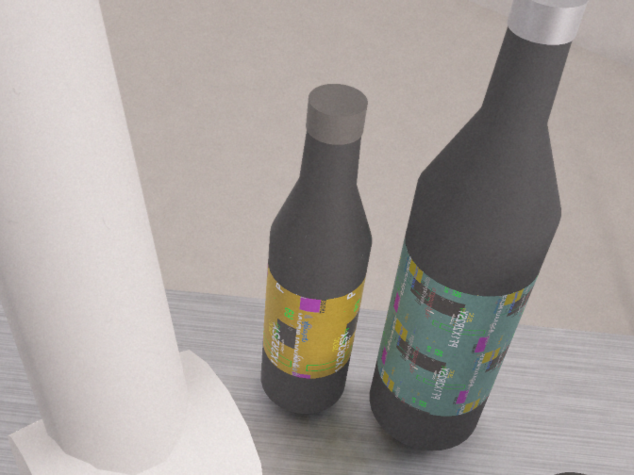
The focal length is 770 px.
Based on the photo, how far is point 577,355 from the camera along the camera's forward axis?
58.2 centimetres

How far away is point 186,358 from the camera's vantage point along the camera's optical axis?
295 mm

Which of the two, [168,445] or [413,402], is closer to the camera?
[168,445]

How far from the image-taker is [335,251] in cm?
42.4

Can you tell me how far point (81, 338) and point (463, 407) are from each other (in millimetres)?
308

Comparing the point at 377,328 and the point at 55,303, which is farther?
the point at 377,328

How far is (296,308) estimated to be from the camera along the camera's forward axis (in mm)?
452

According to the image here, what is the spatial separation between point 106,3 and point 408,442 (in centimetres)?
253.2

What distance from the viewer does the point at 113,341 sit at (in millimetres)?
234

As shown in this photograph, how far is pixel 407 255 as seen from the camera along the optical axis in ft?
1.411

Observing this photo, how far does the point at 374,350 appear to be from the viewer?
1.864 feet

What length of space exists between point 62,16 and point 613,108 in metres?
2.493

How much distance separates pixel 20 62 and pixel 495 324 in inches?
12.12

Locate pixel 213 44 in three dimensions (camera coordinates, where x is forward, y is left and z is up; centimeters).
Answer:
(254.9, 34.4, 64.3)

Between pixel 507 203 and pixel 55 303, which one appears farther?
pixel 507 203

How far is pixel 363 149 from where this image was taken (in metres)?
2.187

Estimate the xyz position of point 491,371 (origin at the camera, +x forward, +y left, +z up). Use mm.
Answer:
(465, -104, -80)
